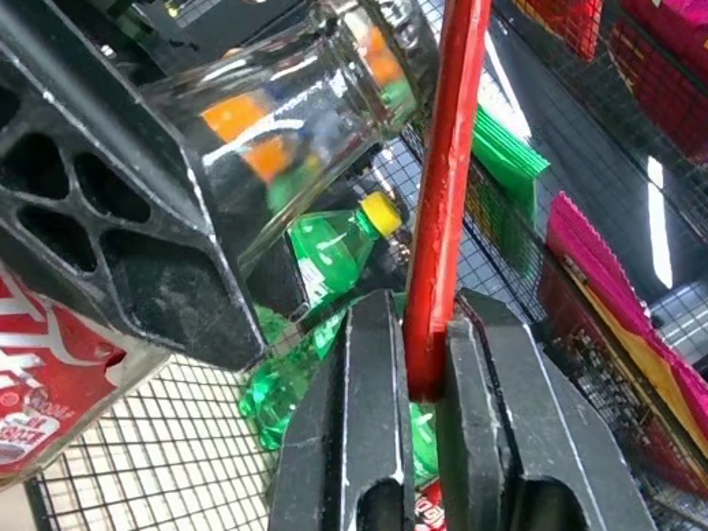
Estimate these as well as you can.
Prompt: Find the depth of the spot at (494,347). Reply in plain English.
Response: Looks like 7.7cm.

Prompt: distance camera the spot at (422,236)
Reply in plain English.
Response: Looks like 8.3cm.

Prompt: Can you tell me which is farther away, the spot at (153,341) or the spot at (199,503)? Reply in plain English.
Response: The spot at (199,503), by depth.

